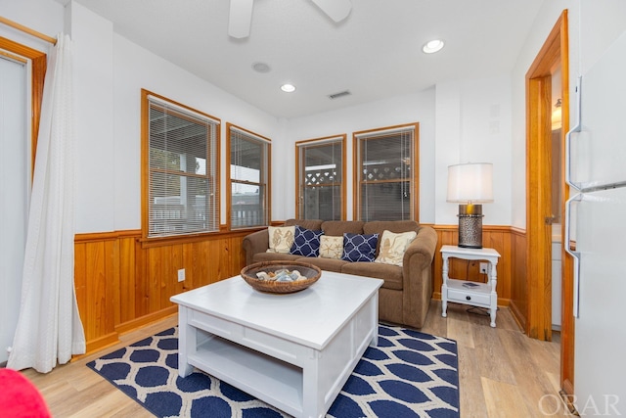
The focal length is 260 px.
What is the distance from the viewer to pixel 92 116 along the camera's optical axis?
6.49 feet

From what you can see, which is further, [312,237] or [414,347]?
[312,237]

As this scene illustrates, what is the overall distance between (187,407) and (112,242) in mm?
1424

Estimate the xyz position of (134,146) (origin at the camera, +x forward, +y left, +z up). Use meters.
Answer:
(2.38, 1.61, 0.57)

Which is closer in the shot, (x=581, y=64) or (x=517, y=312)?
(x=581, y=64)

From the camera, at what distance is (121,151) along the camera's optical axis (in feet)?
7.48

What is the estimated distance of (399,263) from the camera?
2607mm

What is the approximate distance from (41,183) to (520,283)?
3841mm

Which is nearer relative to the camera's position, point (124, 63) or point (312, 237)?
point (124, 63)

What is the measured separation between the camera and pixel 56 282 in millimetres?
1719

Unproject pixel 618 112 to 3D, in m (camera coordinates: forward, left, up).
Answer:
(0.98, -1.14, 0.36)

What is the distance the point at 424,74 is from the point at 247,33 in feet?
6.40

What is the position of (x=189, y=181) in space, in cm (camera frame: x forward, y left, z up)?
(286, 135, 30)

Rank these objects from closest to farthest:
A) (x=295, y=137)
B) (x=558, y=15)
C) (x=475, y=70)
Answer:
1. (x=558, y=15)
2. (x=475, y=70)
3. (x=295, y=137)

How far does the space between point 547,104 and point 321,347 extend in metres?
2.59

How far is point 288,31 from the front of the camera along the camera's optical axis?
7.18 ft

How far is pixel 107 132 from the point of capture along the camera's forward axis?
6.78 feet

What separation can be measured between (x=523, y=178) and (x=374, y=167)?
5.52ft

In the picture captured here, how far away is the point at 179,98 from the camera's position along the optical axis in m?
2.76

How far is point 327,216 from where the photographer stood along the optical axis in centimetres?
399

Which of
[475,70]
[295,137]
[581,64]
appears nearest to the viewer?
[581,64]

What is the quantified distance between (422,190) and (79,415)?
3483mm

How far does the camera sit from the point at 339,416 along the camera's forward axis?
1.34 meters
